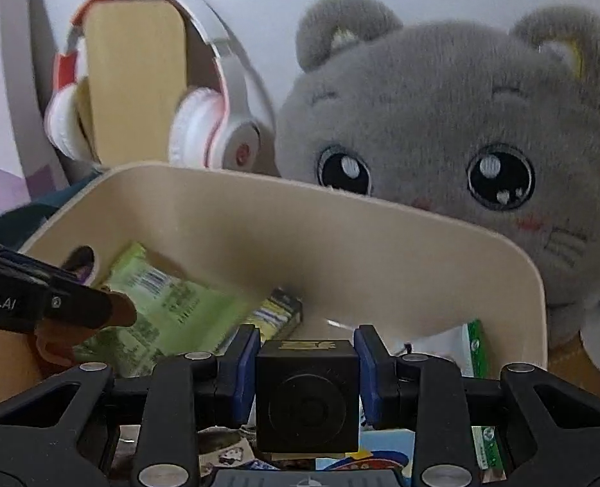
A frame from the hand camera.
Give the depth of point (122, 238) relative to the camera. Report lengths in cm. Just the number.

34.4

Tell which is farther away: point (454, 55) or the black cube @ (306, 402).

point (454, 55)

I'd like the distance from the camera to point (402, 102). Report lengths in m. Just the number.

0.278

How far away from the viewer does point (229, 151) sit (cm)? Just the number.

37.1

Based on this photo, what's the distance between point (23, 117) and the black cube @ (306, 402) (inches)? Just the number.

20.9

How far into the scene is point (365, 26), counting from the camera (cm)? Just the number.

29.3

